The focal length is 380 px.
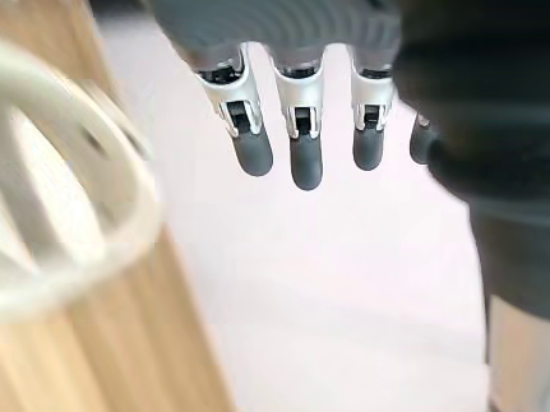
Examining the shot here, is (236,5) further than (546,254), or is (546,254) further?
(236,5)

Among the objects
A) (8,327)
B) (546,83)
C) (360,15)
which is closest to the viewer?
(546,83)

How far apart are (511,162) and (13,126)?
179 millimetres

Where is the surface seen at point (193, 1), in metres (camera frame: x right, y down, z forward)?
(-0.013, -0.034, 0.070)

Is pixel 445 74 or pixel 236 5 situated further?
pixel 236 5

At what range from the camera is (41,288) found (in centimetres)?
17.2

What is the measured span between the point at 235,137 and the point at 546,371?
134 mm

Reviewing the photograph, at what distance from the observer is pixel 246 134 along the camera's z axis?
15.8 centimetres

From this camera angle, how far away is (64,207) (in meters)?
0.17

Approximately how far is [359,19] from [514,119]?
3.4 cm

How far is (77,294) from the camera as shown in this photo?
0.749 feet

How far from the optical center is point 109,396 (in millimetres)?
232

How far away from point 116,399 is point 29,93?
0.556ft

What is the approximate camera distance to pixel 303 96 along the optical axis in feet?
0.46

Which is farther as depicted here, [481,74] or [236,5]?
[236,5]

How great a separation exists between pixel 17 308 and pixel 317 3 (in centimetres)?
18.7

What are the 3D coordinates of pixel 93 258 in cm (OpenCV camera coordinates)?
(-7.6, 2.3, 17.5)

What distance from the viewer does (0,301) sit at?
0.17 m

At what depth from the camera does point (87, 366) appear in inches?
9.00

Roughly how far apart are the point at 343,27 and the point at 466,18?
2.9cm

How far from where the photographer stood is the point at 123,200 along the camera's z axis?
173mm

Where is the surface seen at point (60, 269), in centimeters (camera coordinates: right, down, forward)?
(-8.7, 2.7, 17.1)

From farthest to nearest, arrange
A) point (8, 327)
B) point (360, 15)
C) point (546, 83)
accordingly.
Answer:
point (8, 327) > point (360, 15) > point (546, 83)
